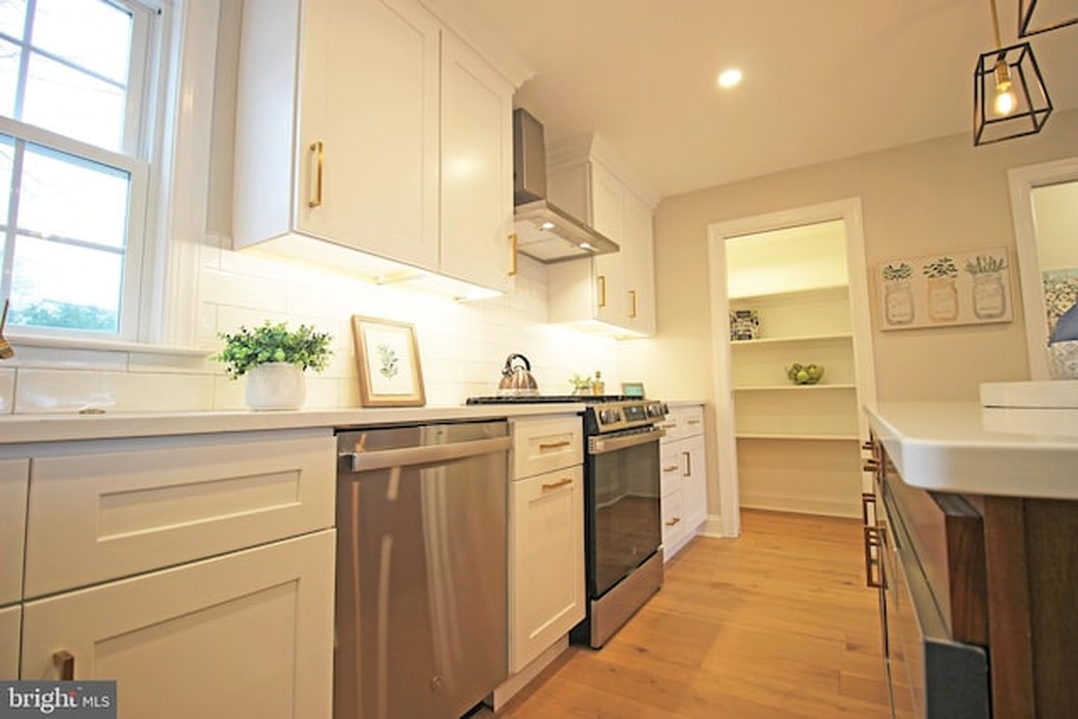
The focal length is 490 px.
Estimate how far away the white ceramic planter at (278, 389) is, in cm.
127.3
